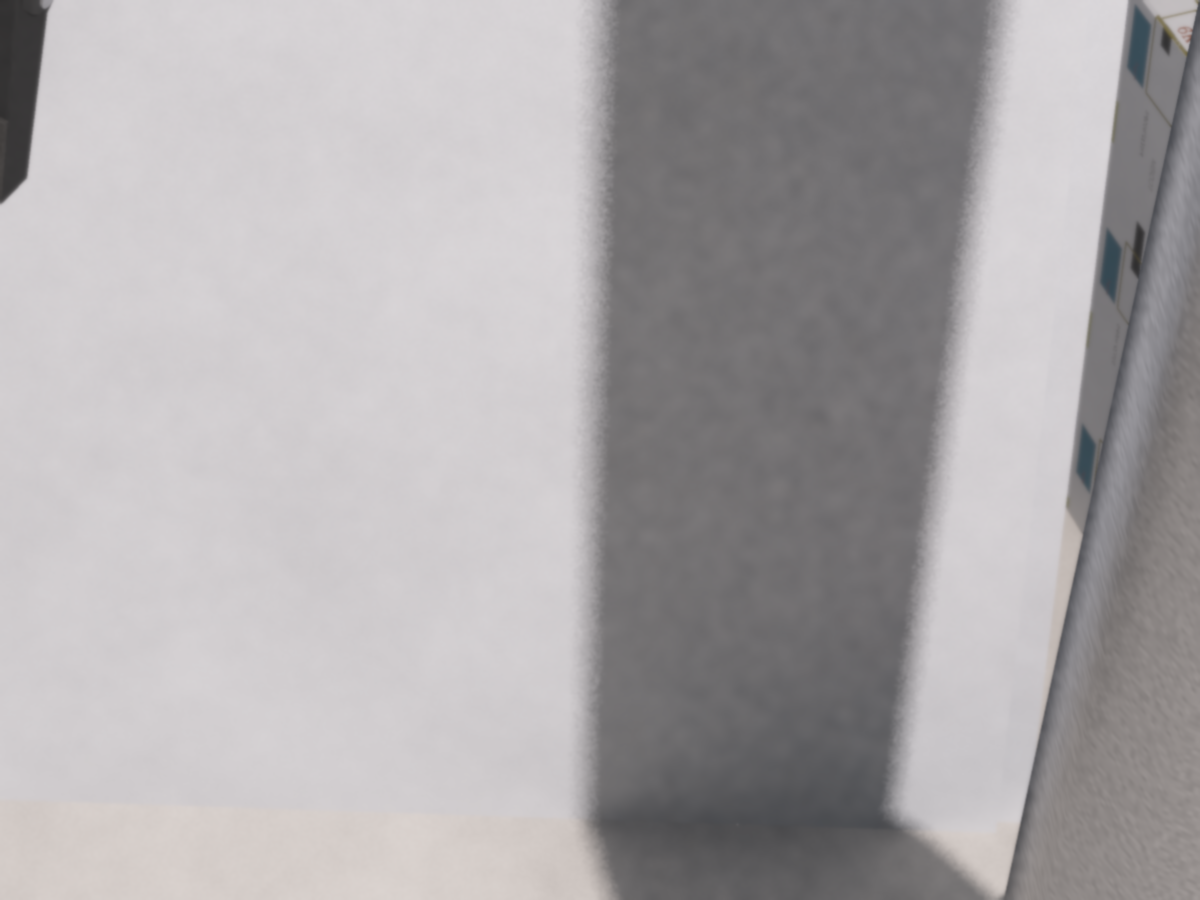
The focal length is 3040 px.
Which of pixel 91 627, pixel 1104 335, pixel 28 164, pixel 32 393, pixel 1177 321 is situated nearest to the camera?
pixel 1177 321

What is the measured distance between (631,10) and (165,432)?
160 millimetres

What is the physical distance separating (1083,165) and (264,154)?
166mm

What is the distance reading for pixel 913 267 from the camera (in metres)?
0.630

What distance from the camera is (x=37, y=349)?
662 mm

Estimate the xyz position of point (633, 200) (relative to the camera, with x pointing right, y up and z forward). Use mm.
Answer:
(7, 51, 621)

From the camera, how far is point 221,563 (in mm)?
709

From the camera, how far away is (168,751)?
0.760m

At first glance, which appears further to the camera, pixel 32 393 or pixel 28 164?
pixel 32 393

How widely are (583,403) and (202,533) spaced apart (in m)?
0.100

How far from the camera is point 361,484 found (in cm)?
68.7

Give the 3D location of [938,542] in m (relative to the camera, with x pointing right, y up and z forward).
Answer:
(0.077, -0.021, 0.689)

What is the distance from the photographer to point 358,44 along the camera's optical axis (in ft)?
1.957

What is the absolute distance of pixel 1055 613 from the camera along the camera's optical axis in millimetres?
814

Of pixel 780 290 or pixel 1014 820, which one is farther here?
pixel 1014 820

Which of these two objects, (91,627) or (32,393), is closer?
(32,393)

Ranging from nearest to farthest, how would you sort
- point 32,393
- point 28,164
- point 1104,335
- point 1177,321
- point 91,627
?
point 1177,321
point 28,164
point 32,393
point 91,627
point 1104,335

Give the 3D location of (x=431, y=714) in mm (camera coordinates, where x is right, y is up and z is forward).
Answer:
(-41, -65, 744)

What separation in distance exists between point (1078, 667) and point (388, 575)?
351mm

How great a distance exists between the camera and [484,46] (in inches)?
23.43

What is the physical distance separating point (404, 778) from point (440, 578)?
0.252 feet

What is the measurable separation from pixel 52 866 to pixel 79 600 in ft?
0.269

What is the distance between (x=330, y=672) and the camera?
28.92 inches
